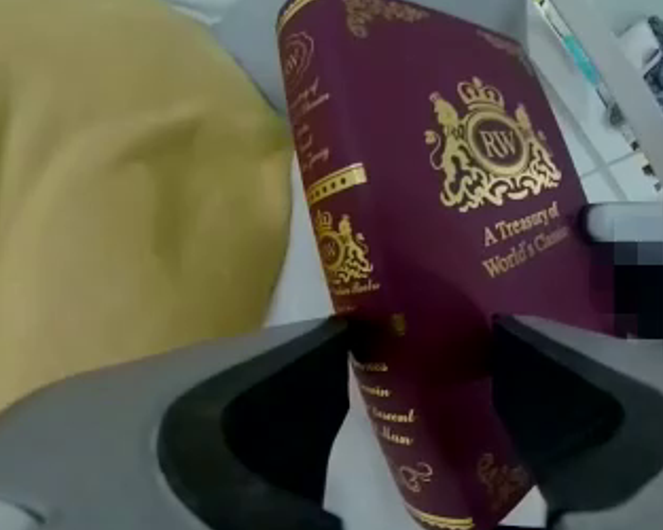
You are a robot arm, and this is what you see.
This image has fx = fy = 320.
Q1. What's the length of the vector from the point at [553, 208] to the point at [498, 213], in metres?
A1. 0.038 metres

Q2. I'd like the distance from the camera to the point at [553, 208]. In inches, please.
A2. 4.7 inches

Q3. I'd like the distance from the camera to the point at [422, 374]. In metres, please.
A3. 0.098 metres

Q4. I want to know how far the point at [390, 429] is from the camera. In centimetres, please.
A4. 10.8 centimetres

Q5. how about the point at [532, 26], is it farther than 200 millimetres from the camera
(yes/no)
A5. yes

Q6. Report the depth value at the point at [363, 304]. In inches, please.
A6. 4.0 inches

